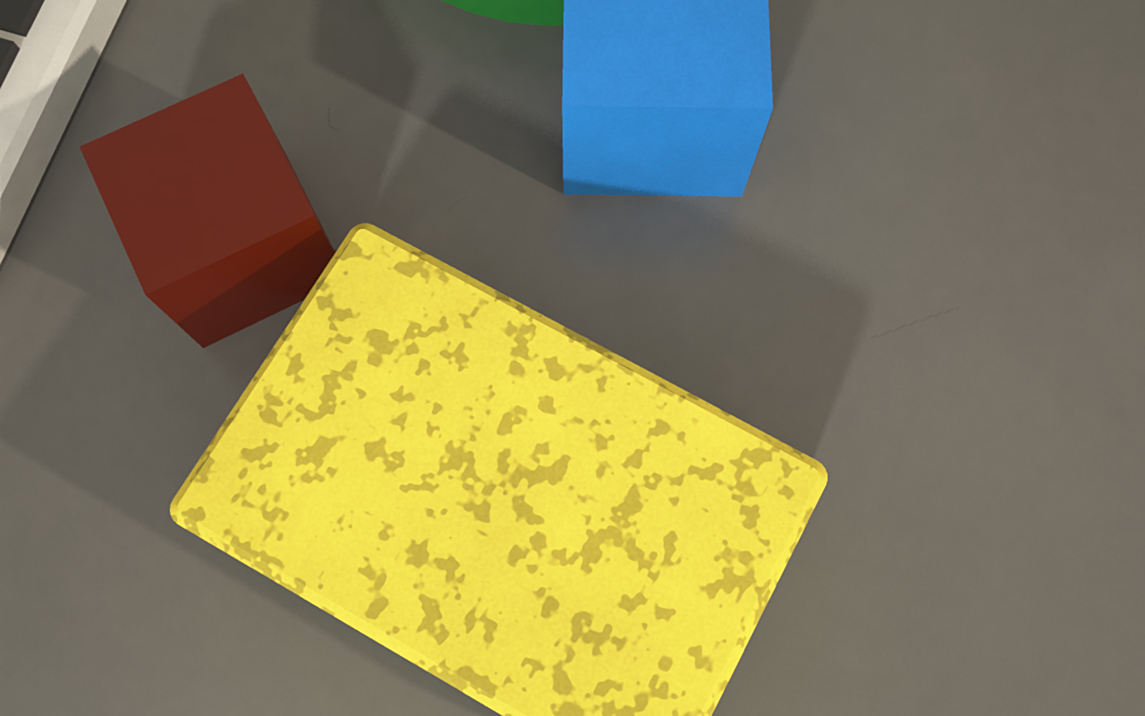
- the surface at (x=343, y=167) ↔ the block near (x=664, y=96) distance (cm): 7.9
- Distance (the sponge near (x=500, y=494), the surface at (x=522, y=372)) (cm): 2.2
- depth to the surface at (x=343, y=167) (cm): 24.9
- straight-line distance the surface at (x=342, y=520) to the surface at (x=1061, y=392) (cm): 15.0
